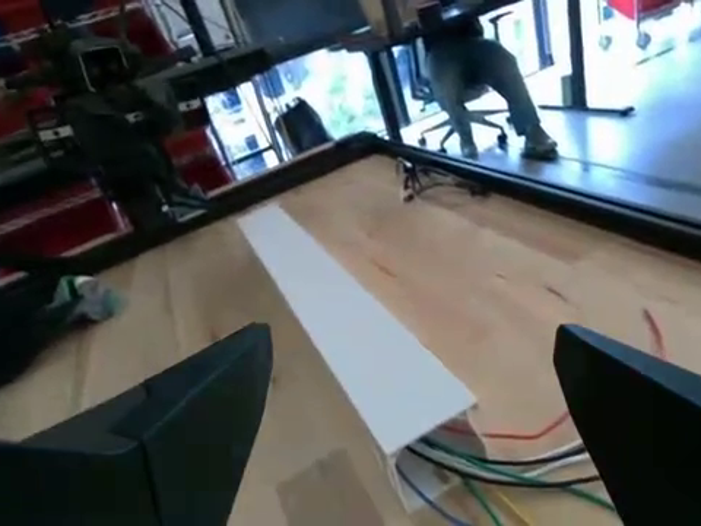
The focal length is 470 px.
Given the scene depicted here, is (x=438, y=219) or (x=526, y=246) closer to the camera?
(x=526, y=246)

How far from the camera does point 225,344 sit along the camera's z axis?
0.092m

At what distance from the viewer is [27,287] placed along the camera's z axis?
64.4cm

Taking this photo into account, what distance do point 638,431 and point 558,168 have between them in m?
2.668

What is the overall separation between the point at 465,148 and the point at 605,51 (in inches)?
57.90

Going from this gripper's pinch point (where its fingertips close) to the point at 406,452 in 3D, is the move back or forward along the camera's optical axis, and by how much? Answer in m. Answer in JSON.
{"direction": "forward", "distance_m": 0.156}

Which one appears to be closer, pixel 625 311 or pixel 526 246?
pixel 625 311

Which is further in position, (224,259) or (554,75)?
(554,75)

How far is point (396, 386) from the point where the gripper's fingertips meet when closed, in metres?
0.145

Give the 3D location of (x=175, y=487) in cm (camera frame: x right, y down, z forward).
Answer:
(-2.4, 3.1, 6.5)

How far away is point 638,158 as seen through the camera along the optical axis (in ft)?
7.474

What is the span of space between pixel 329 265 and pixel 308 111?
9.746ft

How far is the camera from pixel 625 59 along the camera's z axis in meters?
3.361

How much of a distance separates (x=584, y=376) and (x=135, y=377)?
411 millimetres

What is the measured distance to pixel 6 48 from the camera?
5.705 feet

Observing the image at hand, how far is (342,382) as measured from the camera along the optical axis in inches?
10.35

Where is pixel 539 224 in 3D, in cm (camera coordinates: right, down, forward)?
(17.7, -3.6, 43.4)

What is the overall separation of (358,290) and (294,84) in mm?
3263

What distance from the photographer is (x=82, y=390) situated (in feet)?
1.406

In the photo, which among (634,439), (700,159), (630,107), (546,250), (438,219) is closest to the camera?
(634,439)

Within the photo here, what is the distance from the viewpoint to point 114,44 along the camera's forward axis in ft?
1.717

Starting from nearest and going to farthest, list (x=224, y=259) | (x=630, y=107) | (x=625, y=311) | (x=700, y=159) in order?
(x=625, y=311)
(x=224, y=259)
(x=700, y=159)
(x=630, y=107)

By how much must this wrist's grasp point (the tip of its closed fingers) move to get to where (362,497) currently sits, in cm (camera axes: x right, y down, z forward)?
(-0.9, 10.5, 14.1)

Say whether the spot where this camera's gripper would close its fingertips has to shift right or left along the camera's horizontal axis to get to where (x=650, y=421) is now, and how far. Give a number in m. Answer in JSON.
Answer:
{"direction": "right", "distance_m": 0.032}

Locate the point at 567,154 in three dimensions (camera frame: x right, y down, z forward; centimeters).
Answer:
(121.1, -60.7, 257.7)

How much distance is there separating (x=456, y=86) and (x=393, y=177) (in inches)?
93.20

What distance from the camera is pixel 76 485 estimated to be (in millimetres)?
46
